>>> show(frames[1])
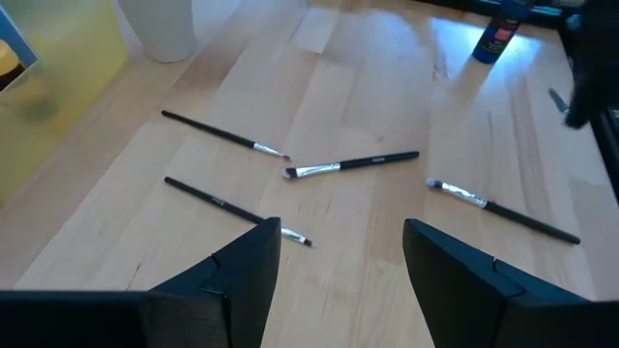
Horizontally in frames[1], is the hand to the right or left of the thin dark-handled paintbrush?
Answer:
right
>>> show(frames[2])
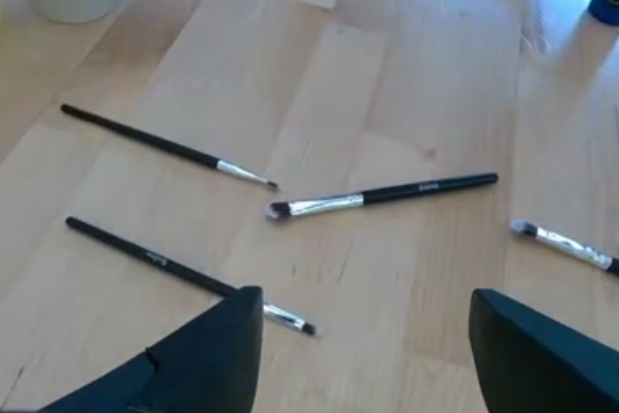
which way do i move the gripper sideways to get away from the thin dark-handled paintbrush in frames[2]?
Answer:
right
